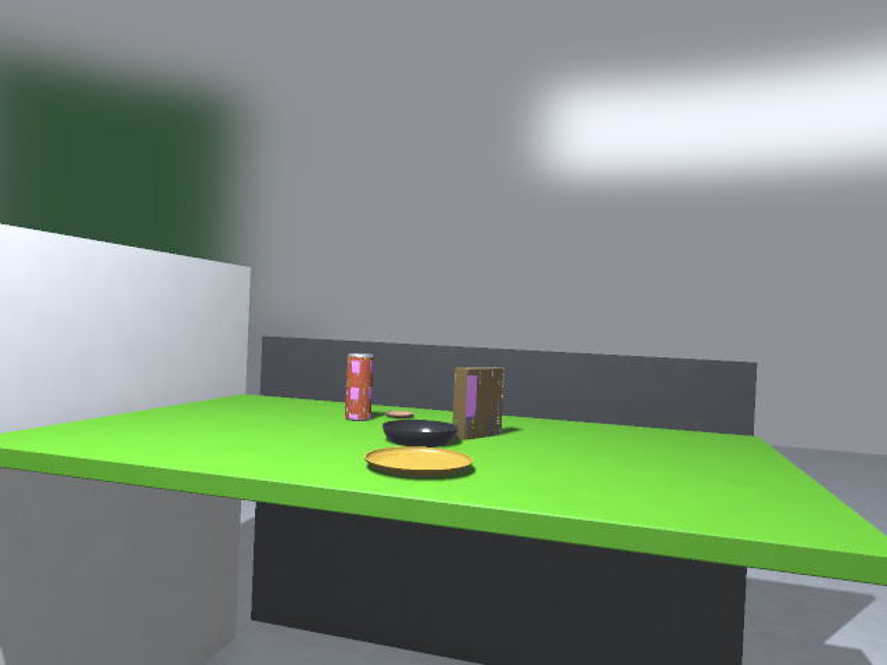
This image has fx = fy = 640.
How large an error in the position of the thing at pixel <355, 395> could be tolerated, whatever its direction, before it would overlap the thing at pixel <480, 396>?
22 cm.

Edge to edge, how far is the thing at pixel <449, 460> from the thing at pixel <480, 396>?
16 cm.

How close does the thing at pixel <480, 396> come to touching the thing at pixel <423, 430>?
1 cm.

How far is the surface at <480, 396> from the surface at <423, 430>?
12 cm.

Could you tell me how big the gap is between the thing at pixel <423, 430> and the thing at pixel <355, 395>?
16 cm.

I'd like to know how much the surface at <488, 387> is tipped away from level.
90°.

